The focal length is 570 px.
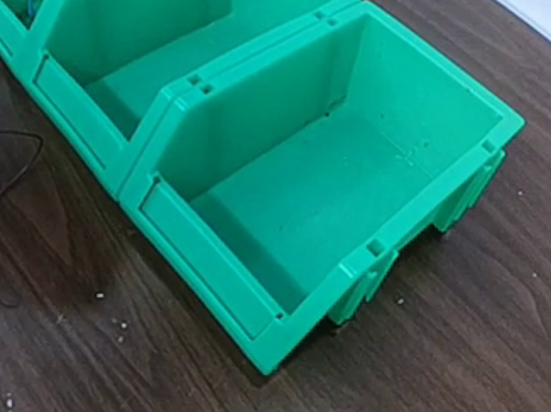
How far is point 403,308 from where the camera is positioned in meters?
0.31

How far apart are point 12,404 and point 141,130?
15.4 centimetres

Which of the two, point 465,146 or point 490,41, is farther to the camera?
point 490,41

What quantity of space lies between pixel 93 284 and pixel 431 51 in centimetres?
22.6

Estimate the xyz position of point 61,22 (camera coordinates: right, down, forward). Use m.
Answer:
(-0.128, -0.112, 0.319)

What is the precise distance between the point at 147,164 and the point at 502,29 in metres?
0.34

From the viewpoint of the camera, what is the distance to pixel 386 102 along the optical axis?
1.150 ft

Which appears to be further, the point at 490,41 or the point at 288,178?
the point at 490,41

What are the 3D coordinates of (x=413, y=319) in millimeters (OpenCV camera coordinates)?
(75, 61, 302)

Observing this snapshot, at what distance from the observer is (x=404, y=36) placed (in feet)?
1.02

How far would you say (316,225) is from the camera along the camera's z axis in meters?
0.33

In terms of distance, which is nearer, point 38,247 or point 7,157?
point 38,247

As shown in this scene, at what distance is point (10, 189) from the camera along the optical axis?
324mm

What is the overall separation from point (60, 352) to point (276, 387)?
11.2 cm

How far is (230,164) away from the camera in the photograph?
330 mm

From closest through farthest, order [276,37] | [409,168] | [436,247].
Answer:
[276,37] < [436,247] < [409,168]

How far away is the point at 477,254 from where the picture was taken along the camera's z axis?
33.0 cm

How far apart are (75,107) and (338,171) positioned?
0.529 ft

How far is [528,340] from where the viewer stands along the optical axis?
0.985 feet

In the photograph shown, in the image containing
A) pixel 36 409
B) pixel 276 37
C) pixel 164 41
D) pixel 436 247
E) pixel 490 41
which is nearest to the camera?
pixel 36 409

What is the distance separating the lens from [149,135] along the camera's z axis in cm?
27.7

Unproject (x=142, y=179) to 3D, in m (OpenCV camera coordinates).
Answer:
(-0.066, -0.013, 0.280)

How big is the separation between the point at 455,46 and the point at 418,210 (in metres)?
0.24
